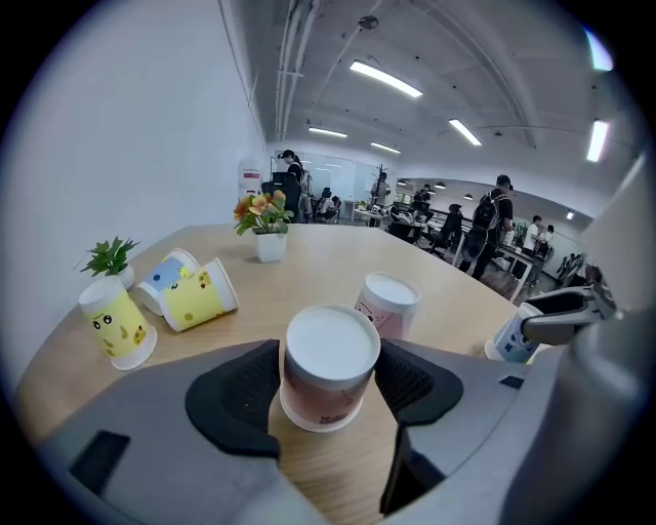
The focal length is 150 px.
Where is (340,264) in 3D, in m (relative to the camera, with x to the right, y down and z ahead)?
(0.030, 0.001, 0.373)

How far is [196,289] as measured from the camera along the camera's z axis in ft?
0.44

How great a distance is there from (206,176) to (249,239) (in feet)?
2.80

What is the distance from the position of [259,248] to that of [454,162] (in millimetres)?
6172

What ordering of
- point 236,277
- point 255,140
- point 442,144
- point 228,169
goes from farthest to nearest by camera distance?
point 442,144
point 255,140
point 228,169
point 236,277

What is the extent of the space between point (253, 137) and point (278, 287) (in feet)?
11.16

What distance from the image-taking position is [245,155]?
1860 millimetres

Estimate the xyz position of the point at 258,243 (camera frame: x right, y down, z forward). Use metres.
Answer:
(-0.143, -0.041, 0.299)

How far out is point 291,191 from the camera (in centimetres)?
176.7

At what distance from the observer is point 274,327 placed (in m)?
0.18

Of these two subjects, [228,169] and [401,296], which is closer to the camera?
[401,296]

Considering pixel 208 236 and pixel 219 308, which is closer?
pixel 219 308

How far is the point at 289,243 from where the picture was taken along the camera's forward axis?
46.8 centimetres

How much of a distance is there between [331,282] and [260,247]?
16.3cm

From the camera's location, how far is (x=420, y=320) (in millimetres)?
214

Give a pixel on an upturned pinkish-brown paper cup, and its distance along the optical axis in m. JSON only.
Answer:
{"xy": [328, 369], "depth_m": 0.064}

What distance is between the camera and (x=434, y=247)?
2905 mm

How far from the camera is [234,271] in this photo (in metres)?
0.29
